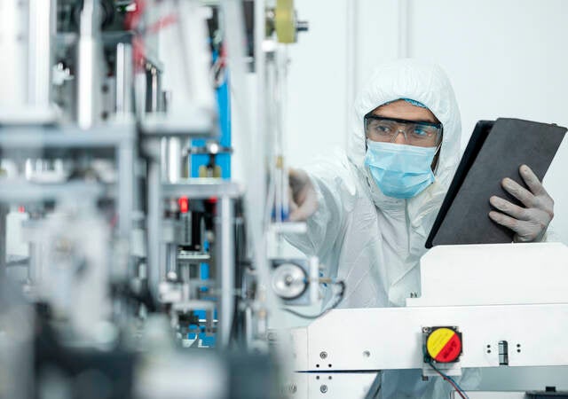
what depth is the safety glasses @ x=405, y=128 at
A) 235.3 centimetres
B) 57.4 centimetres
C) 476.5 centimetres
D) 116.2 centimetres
A
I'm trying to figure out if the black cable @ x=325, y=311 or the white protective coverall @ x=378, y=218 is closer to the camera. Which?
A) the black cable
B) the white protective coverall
A
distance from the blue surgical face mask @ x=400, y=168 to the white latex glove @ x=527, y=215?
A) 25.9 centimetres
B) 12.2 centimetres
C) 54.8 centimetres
A
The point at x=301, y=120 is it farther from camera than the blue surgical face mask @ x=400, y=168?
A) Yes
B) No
A
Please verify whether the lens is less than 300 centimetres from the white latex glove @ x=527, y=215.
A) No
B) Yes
B
